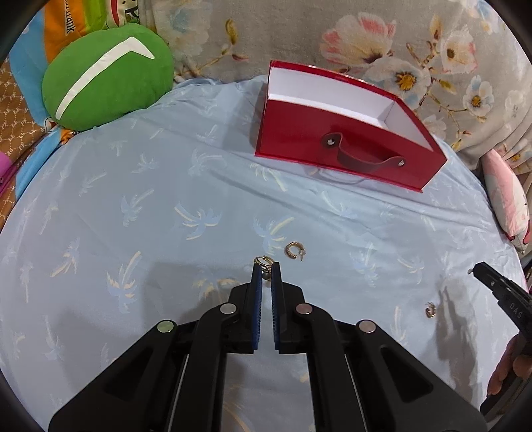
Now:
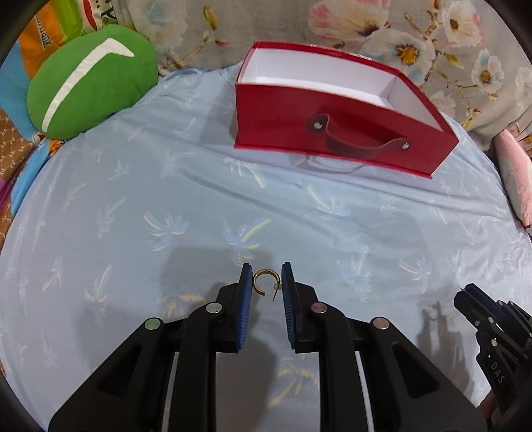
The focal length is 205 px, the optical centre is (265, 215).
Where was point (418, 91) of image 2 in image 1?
[413, 114]
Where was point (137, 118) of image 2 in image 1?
[155, 119]
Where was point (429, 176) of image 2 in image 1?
[420, 191]
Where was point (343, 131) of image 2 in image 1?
[351, 148]
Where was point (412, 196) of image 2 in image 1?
[405, 206]
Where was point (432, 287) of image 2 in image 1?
[426, 280]
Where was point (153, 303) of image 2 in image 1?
[188, 286]
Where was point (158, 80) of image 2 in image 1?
[173, 86]
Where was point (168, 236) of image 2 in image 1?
[201, 226]
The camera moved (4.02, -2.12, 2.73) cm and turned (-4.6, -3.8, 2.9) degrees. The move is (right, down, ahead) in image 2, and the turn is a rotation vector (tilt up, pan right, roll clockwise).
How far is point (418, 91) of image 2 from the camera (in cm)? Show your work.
Same point in image 1: (413, 114)
Lens distortion: too large to triangulate
Estimated depth ≈ 26.0 cm
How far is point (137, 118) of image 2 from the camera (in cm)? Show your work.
Same point in image 1: (155, 119)
Lens distortion: too large to triangulate
Estimated depth ≈ 30.1 cm
